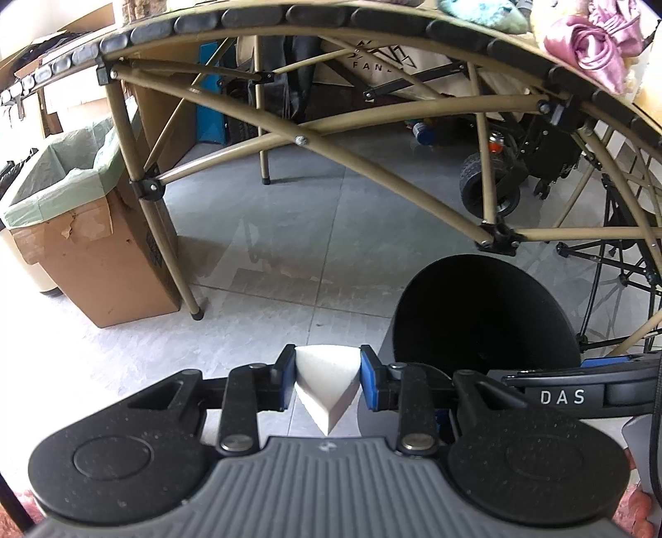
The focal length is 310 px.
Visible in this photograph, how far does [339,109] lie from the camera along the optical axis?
1121 millimetres

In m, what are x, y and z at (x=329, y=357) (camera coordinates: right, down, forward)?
(0.000, 0.035, 0.131)

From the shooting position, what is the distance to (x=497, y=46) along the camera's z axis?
91 millimetres

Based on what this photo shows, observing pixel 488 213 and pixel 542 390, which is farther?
pixel 488 213

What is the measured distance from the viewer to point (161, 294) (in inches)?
19.71

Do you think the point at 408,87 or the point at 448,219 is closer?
the point at 448,219

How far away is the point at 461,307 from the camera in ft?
1.22

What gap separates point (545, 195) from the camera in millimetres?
861

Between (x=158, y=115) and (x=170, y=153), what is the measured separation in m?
0.15

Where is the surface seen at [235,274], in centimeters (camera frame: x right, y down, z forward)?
(-19.5, -0.3, 62.0)

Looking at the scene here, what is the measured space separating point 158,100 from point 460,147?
102.0 centimetres

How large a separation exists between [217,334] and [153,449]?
0.52 meters

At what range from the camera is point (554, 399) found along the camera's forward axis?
11.7cm

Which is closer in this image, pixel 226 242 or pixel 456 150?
pixel 226 242

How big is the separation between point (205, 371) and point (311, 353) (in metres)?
0.44

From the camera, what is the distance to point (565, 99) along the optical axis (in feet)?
0.48

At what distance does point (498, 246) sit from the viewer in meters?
0.28
